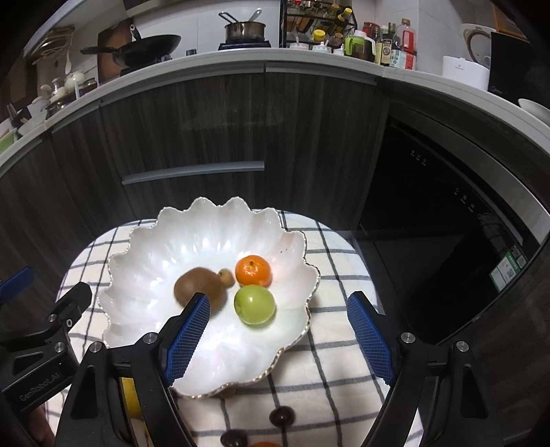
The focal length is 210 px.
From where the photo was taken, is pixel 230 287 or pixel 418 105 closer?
pixel 230 287

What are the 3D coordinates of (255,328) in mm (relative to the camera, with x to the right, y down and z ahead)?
(-29, 114, 246)

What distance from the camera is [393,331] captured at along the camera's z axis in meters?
0.074

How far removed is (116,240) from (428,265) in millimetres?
751

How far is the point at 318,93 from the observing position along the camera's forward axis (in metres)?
0.537

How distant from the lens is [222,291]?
260mm

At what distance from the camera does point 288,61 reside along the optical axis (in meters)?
0.454

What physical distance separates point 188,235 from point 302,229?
0.201m

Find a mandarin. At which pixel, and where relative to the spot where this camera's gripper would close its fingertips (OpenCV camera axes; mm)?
(253, 271), offset (-32, 7, 139)

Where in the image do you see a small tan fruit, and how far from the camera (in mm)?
(226, 276), 275 mm

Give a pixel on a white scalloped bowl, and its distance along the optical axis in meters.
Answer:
(158, 261), 0.299 meters

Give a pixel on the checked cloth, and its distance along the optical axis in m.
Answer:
(337, 344), 0.238 m

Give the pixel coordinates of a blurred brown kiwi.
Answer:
[198,284]

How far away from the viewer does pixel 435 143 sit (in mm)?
371

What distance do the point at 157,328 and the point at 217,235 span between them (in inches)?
6.94

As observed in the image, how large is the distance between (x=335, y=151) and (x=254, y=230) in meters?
0.517

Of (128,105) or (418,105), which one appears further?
(128,105)

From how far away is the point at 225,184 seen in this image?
747 millimetres

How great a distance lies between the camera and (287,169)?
2.381 feet

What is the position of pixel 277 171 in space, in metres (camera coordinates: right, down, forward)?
(-0.002, -0.231, 0.730)

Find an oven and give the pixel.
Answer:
(464, 206)

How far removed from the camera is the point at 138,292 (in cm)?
25.6

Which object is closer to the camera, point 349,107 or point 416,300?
point 416,300
